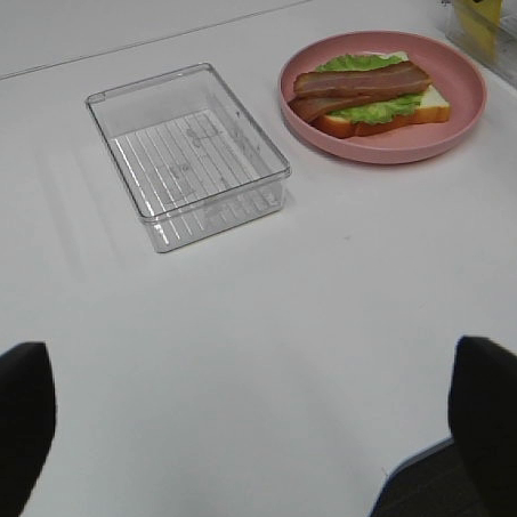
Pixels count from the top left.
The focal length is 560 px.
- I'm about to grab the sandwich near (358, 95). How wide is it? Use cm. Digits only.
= 15.0
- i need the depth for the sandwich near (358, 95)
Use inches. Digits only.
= 22.1
